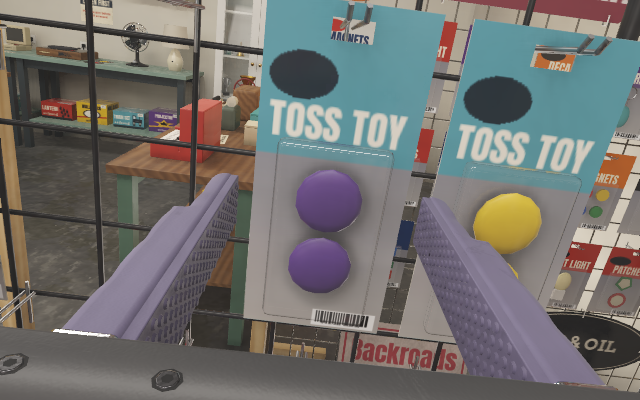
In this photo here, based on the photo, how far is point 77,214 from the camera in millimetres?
3066

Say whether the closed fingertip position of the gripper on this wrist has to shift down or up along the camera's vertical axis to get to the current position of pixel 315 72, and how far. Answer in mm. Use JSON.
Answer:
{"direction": "up", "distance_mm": 72}

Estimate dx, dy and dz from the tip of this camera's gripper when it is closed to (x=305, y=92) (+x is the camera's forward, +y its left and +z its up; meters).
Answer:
(0.029, 0.012, 0.062)

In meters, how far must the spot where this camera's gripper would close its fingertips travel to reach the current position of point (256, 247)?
0.083

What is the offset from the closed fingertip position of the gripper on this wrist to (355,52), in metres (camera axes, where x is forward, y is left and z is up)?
(0.021, -0.015, 0.081)

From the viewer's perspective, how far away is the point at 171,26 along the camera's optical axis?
4.128 m

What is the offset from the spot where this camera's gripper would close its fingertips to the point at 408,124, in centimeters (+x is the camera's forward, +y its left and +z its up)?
(3.4, -4.5, 4.6)

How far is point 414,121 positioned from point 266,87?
0.083 m

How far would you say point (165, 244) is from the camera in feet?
0.429

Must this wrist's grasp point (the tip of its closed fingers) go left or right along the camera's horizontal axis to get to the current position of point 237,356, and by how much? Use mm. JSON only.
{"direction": "left", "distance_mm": 18}

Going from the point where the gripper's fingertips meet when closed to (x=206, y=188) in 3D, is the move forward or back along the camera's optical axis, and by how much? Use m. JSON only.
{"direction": "back", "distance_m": 0.026}

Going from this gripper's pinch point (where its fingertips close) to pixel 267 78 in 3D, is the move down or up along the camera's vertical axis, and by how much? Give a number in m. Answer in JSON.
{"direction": "up", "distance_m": 0.069}

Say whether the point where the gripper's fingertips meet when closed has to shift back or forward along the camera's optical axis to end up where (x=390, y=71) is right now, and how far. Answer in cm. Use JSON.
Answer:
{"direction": "forward", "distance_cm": 2.4}

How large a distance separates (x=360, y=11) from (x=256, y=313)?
195 mm

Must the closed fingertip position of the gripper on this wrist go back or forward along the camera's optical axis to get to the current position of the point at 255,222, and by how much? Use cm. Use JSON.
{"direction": "forward", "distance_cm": 5.9}

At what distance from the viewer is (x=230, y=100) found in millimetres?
2488

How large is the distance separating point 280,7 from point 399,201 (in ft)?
0.409

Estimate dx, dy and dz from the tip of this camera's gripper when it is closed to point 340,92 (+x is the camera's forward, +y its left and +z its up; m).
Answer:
(0.029, -0.007, 0.062)

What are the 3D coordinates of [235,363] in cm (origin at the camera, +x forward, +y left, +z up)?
(7.4, 1.4, -2.7)

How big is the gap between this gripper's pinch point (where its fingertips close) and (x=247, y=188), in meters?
1.534
